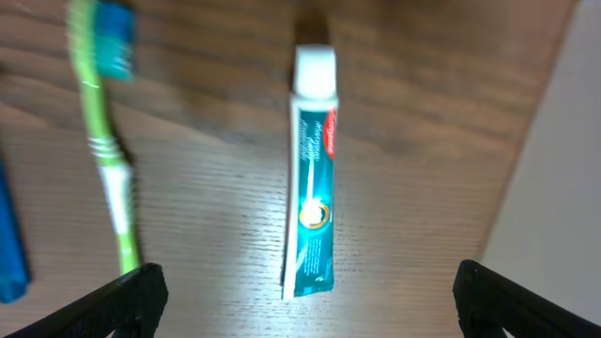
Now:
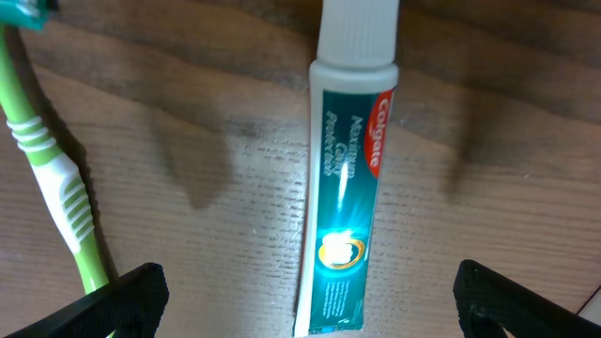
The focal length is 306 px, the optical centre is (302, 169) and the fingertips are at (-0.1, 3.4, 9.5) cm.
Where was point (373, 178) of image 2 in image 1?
[330, 161]
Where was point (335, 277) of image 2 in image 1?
[312, 235]
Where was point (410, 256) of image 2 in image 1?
[362, 224]
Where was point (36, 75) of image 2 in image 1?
[114, 108]
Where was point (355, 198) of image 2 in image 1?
[320, 175]
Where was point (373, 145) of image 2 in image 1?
[329, 140]
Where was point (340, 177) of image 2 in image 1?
[310, 161]
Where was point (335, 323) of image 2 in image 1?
[313, 282]
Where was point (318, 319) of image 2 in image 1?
[301, 277]
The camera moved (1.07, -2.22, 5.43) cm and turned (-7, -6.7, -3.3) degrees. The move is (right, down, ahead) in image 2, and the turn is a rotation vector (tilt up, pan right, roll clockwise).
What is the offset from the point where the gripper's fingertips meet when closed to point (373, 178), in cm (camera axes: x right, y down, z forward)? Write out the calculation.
In image 1: (330, 161)
Lens distortion: small
Without the rotation = (330, 161) rotated by (7, 6.7, 3.3) degrees = (369, 126)
Parallax in y = 126 - 178 = -52 px
Pixels from centre = 126 - 169 = -43 px
Depth = (focal length · move down - pixels from centre · move ahead) / parallax = (306 · (-2.22) - (-43) · 5.43) / (-52) = (-679.32 - (-233.49)) / (-52) = -445.83 / (-52) = 8.6 cm
Right of the camera = (x - centre x) · depth / focal length = (373 - 302) · 8.6 / 306 = 2.0 cm
Down from the camera = (y - centre y) · depth / focal length = (178 - 169) · 8.6 / 306 = 0.3 cm
From the fingertips = (right, down, depth) - fingertips = (2.0, 0.3, 8.6) - (-0.1, 3.4, 9.5) = (2.1, -3.1, -0.9) cm
Between the fingers? no
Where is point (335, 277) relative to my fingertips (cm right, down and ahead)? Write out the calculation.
In image 1: (312, 235)
Lens distortion: small
Without the rotation = (312, 235) rotated by (7, 6.7, 3.3) degrees = (345, 199)
Parallax in y = 199 - 277 = -78 px
Pixels from centre = 199 - 169 = 30 px
Depth = (focal length · move down - pixels from centre · move ahead) / parallax = (306 · (-2.22) - 30 · 5.43) / (-78) = (-679.32 - 162.9) / (-78) = -842.22 / (-78) = 10.8 cm
Right of the camera = (x - centre x) · depth / focal length = (335 - 302) · 10.8 / 306 = 1.2 cm
Down from the camera = (y - centre y) · depth / focal length = (277 - 169) · 10.8 / 306 = 3.8 cm
From the fingertips = (right, down, depth) - fingertips = (1.2, 3.8, 10.8) - (-0.1, 3.4, 9.5) = (1.3, 0.4, 1.3) cm
Between the fingers? maybe
